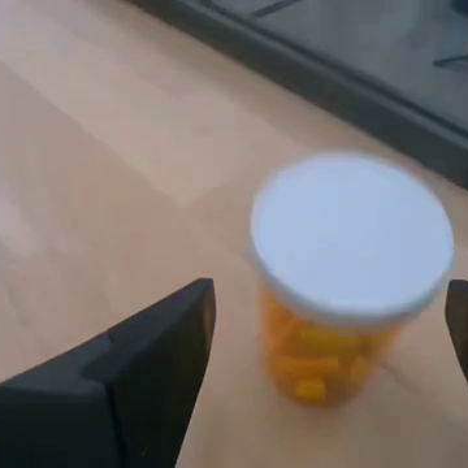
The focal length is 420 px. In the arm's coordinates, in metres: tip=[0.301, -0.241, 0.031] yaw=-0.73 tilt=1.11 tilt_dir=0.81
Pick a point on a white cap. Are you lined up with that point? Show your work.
White cap: pixel (352, 232)
Going straight down, the gripper lands at: (335, 303)
Offset right in the image ~ 0.001 m
Offset up in the image ~ -0.001 m
Image right, in the arm's axes = (cos(yaw), sin(yaw)) = (cos(-0.73), sin(-0.73)) = (0.745, -0.667)
Image up, in the arm's axes = (-sin(yaw), cos(yaw)) = (0.667, 0.745)
Move = offset right * image right + offset up * image up = 0.001 * (0.745, -0.667) + (-0.001) * (0.667, 0.745) = (0.000, -0.001) m
New position = tip + move = (0.301, -0.241) + (0.000, -0.001) = (0.301, -0.242) m
Distance to move = sqrt(0.000**2 + (-0.001)**2) = 0.001 m
Lined up (within 0.02 m)? 0.001 < 0.02, so yes
